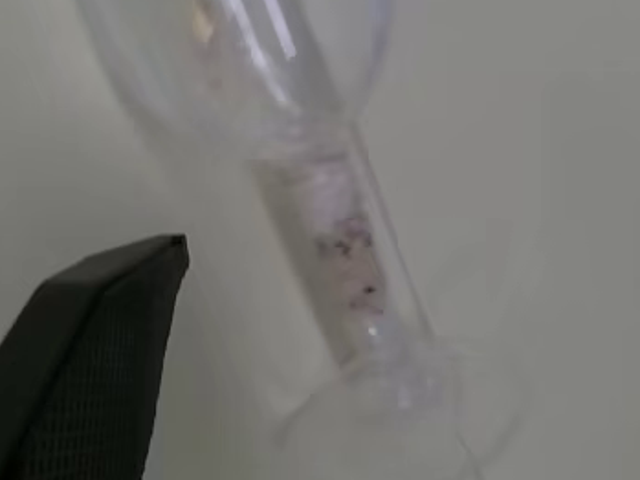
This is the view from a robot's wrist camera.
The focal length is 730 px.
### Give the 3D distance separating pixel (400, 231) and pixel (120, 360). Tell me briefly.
Estimated: 170mm.

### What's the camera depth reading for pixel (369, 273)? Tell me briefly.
About 232mm.

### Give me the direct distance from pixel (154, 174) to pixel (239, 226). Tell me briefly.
Somewhere around 28mm.

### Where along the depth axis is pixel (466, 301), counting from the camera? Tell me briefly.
262mm.

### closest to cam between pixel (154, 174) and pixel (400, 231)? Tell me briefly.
That would be pixel (154, 174).

